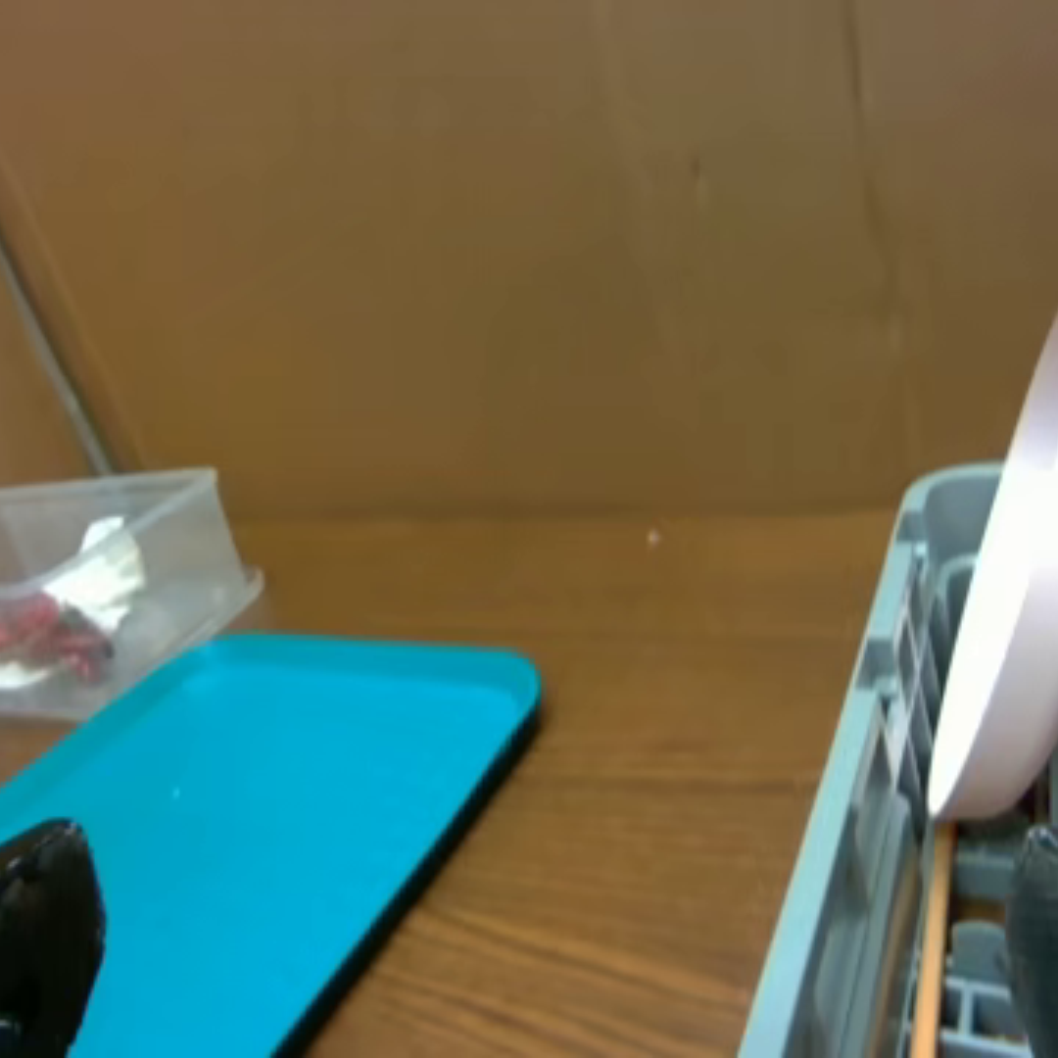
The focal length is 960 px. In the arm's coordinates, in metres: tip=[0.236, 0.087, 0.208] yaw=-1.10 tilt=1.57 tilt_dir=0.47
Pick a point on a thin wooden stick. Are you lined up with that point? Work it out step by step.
Thin wooden stick: pixel (927, 1012)
Spot straight below the gripper: below the picture
Gap right in the picture ≈ 0.064 m
Gap up in the picture ≈ 0.122 m
Picture right, in the arm's axes = (cos(yaw), sin(yaw)) = (cos(-1.10), sin(-1.10)) = (0.454, -0.891)
Picture up, in the arm's axes = (-sin(yaw), cos(yaw)) = (0.891, 0.454)
Move = gap right × picture right + gap up × picture up = 0.064 × (0.454, -0.891) + 0.122 × (0.891, 0.454) = (0.138, -0.002) m
New position = tip + move = (0.236, 0.087) + (0.138, -0.002) = (0.374, 0.085) m
Distance to move = √(0.138² + (-0.002)²) = 0.138 m
Lined up (within 0.02 m)? 0.138 ≥ 0.02, so no
